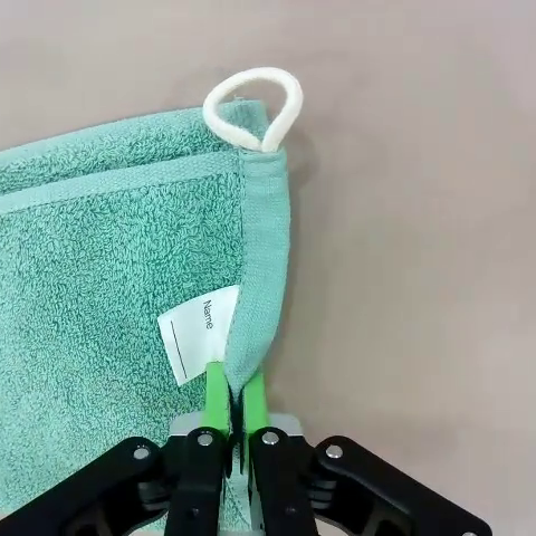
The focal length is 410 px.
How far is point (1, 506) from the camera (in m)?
0.163
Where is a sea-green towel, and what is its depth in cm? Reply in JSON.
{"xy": [36, 279], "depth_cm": 14.2}
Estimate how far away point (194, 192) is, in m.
0.133
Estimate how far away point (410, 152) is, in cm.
13.7
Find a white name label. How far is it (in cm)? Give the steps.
Location: (198, 334)
Opposite edges: (193, 298), (216, 359)
Apparent span = √((216 − 193)² + (359 − 298)²) = 65 px
Physical span ≈ 2.3 cm
Depth = focal length × physical span / apparent span = 410 × 2.3 / 65 = 14.5 cm
